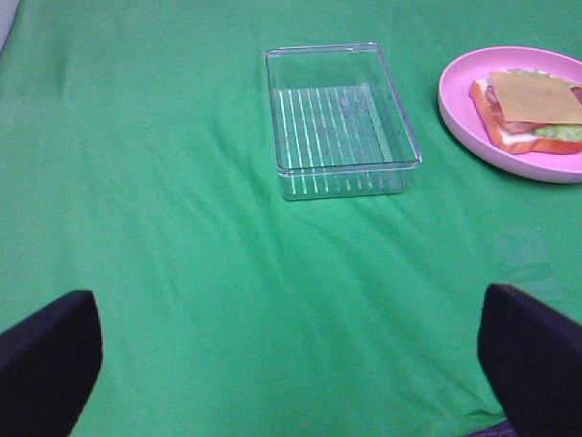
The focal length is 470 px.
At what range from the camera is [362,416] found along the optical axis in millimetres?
343

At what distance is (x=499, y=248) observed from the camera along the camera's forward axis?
0.43 metres

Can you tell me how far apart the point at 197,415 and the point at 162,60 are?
0.43 metres

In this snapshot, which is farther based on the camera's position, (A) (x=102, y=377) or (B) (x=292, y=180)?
(B) (x=292, y=180)

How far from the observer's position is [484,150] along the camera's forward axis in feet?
1.56

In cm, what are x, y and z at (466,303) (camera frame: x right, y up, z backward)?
(14.4, -7.0, -39.6)

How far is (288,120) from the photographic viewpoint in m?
0.53

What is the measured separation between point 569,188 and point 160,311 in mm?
403

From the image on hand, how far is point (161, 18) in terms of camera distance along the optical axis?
650 millimetres

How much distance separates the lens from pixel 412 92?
559 millimetres

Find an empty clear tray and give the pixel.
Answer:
[340,115]

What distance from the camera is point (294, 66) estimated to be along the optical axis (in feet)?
1.81

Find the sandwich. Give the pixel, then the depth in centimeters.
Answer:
(534,115), 48.5 centimeters

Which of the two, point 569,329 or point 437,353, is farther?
point 437,353

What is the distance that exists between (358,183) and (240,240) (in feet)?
0.40

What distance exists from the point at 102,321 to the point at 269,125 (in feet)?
0.86

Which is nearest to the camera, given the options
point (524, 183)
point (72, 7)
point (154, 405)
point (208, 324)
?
point (154, 405)

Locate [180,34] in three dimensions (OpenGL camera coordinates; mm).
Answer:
(-148, 247, -627)

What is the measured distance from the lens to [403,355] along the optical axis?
36.9 centimetres
